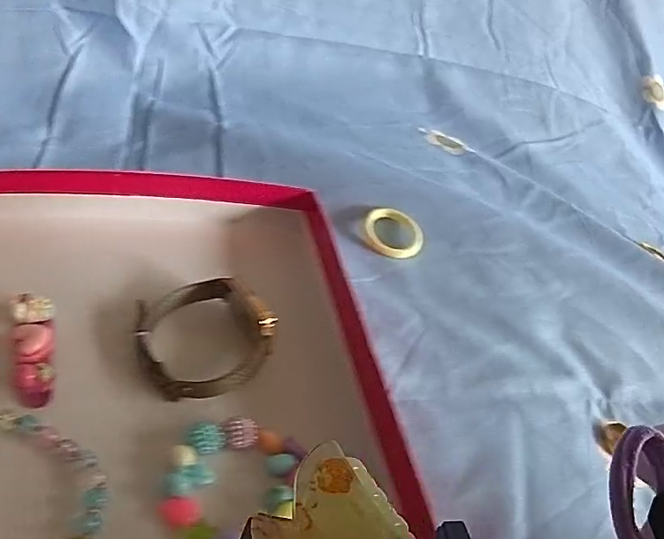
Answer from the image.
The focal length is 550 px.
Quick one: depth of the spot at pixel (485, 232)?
Approximately 0.359 metres
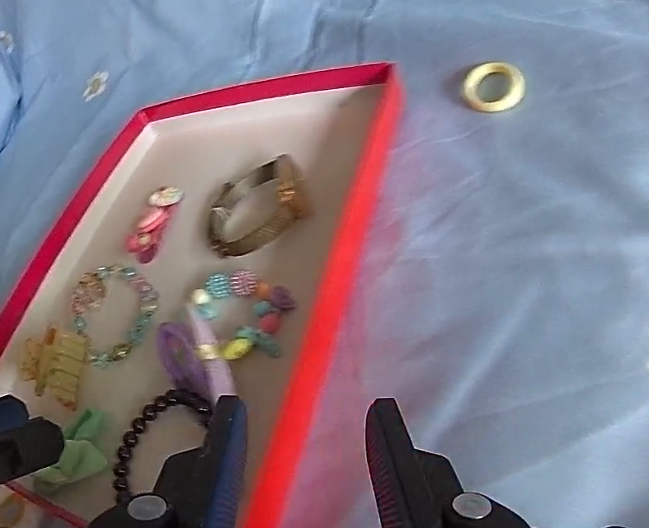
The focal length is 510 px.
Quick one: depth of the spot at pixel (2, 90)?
Approximately 0.670 metres
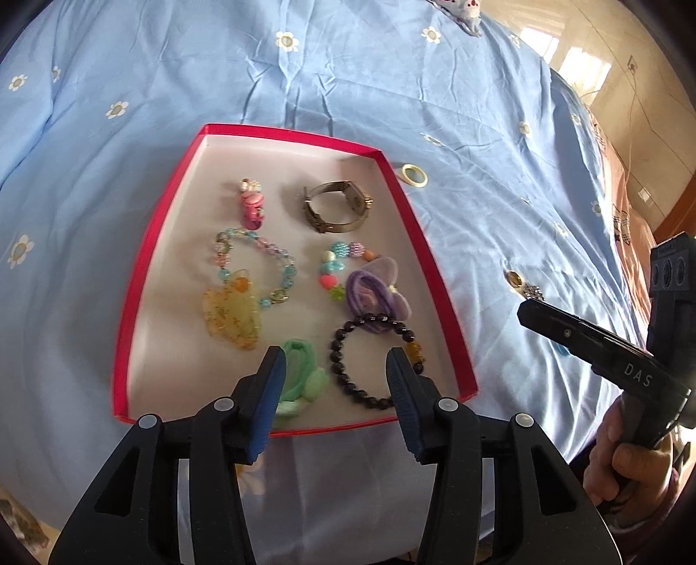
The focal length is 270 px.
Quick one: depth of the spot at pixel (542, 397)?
Approximately 0.168 metres
